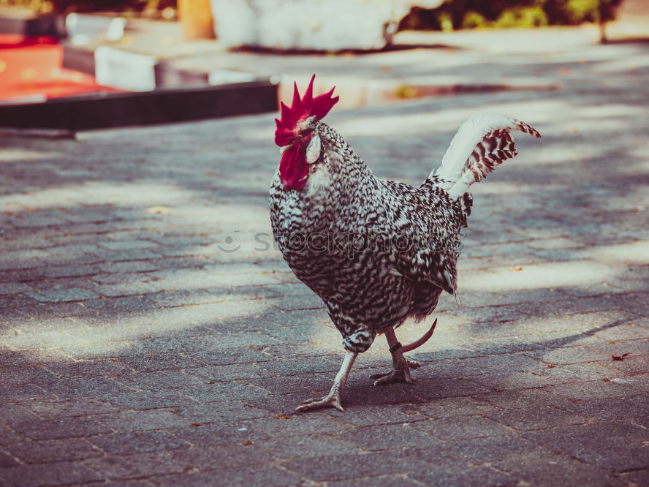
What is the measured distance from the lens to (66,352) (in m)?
4.45

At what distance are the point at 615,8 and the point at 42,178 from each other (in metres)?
15.6

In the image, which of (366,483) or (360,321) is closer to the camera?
(366,483)

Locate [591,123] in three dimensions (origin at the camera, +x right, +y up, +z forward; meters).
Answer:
(3.17, 1.43, 10.25)

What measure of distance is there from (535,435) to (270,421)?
1.11 m

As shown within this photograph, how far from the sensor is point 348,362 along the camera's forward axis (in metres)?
3.84

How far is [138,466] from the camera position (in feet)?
10.7

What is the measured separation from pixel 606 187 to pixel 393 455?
5128 mm

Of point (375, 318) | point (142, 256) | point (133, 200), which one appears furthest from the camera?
point (133, 200)

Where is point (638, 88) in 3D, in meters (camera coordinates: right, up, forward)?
(4.43, 2.19, 12.18)

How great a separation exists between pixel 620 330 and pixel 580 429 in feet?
4.43

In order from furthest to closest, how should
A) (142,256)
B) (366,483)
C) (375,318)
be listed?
(142,256) > (375,318) > (366,483)

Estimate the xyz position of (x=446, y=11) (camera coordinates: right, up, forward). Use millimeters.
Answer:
(2956, 5604, 20933)

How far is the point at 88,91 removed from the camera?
16303 millimetres

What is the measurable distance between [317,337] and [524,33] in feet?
55.4

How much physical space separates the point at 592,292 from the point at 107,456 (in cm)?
326

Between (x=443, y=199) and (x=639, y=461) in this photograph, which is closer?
(x=639, y=461)

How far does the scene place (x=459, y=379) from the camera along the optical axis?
13.7 feet

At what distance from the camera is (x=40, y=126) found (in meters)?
10.6

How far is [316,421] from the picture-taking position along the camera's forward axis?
371cm

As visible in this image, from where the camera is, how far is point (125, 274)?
571 cm

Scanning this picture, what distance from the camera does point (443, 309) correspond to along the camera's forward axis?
5.19 metres

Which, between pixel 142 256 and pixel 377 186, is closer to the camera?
pixel 377 186
